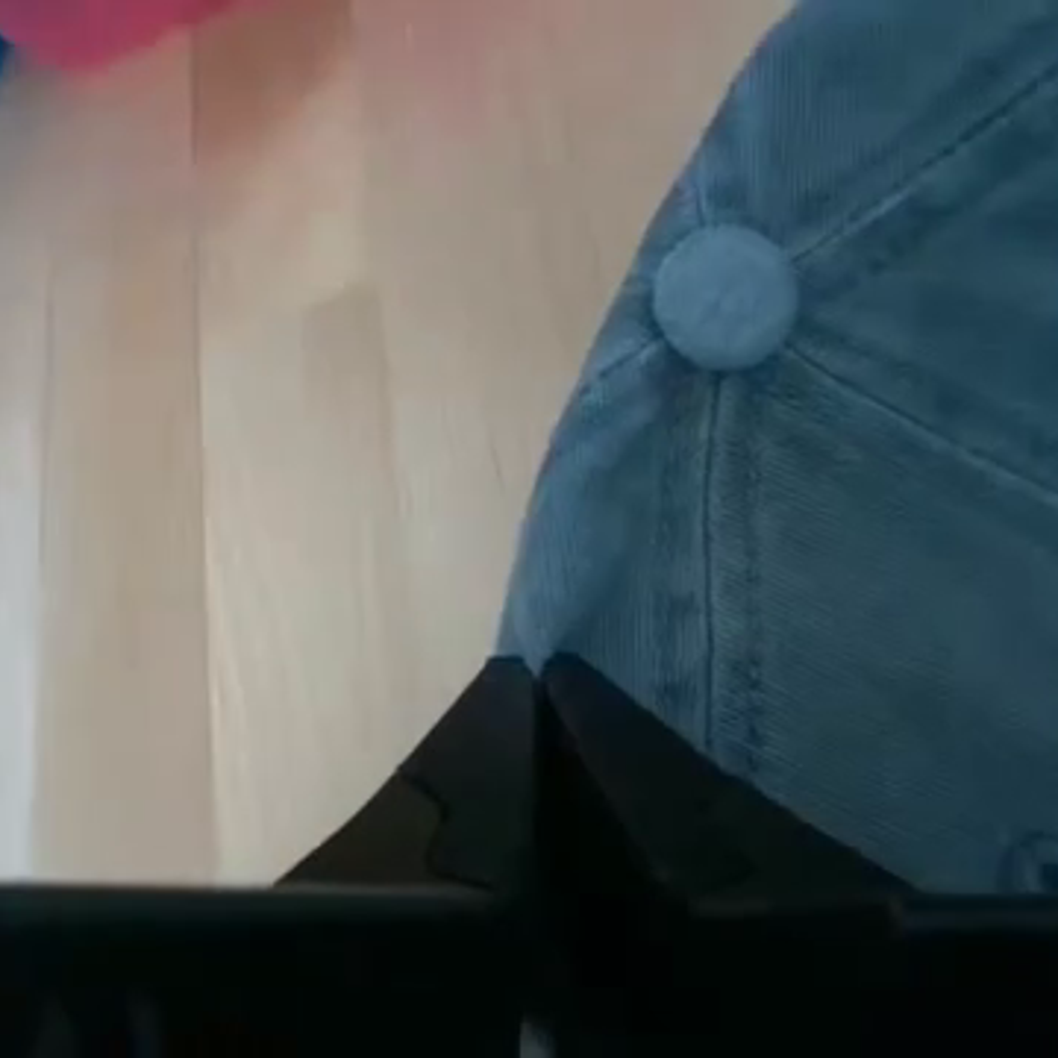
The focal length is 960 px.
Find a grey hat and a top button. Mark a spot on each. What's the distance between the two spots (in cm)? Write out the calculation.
Grey hat: pixel (950, 539), depth ≈ 12.2 cm
Top button: pixel (721, 280), depth ≈ 12.6 cm
Difference in the image plane ≈ 4.5 cm
Depth difference = 12.6 - 12.2 = 0.4 cm
Distance = √(difference in the image plane² + depth difference²) = √(4.5² + 0.4²) = 4.5 cm
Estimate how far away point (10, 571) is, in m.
0.230
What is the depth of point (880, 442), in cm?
12.5
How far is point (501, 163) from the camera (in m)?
0.203
